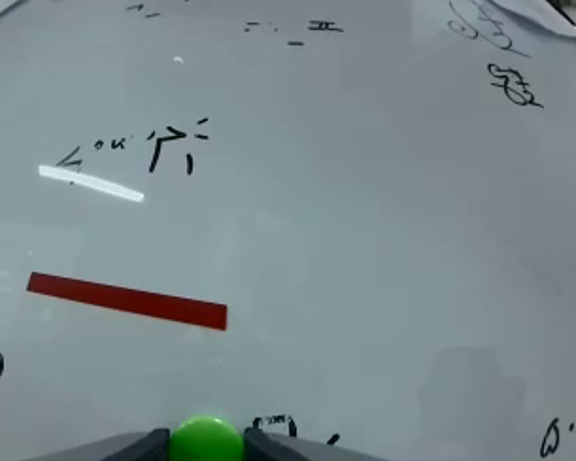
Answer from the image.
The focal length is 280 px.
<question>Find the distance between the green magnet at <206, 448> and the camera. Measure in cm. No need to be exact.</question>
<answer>9</answer>
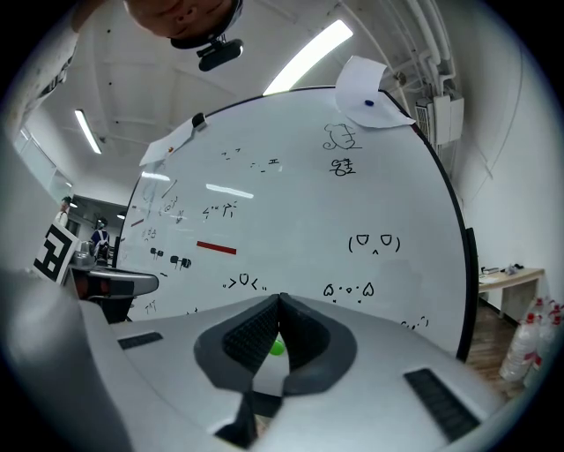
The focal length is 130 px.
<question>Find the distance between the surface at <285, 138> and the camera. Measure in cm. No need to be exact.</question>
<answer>30</answer>
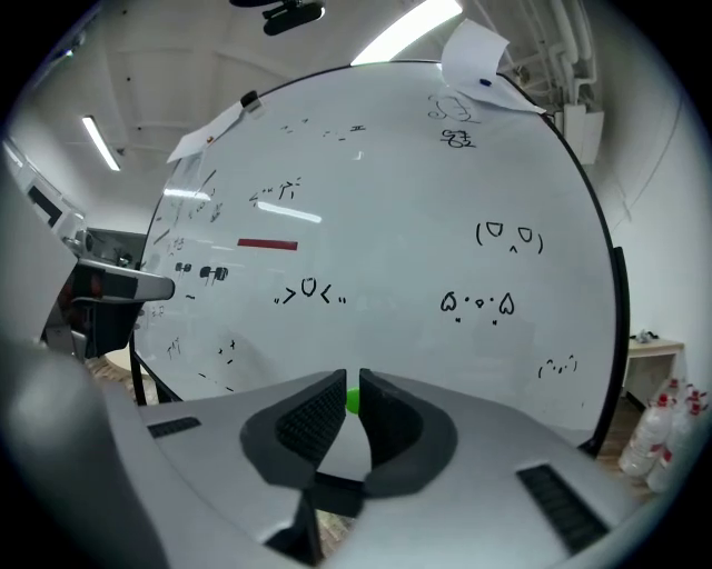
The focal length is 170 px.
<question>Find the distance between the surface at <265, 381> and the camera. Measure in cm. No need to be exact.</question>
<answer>17</answer>
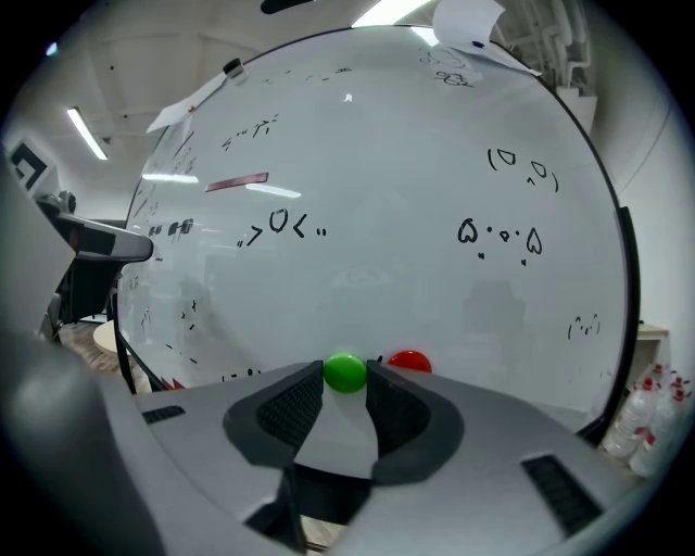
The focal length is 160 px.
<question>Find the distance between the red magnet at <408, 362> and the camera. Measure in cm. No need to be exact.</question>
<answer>9</answer>
